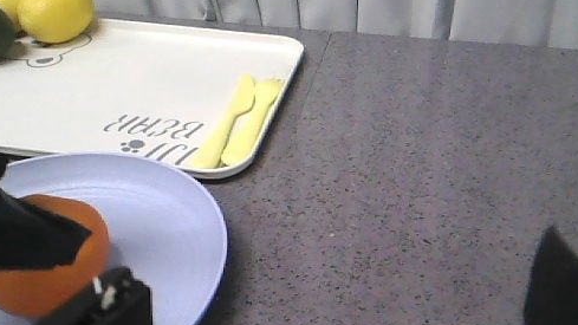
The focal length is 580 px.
The plate at (167, 228) remains still. In the picture, must the orange at (31, 293) travel down or up to get to it? -> up
In the frame, is the yellow knife at (206, 157) right or left of the jaws? -> left
As the image shows it, is the yellow knife at (206, 157) left or right of the orange at (31, 293)? -> right
are the fingers sitting to the right of the plate at (167, 228)? Write 1 for yes and 0 for no. -> 1
In the image, should the orange at (31, 293) move up or down to reach the yellow knife at (206, 157)? -> up
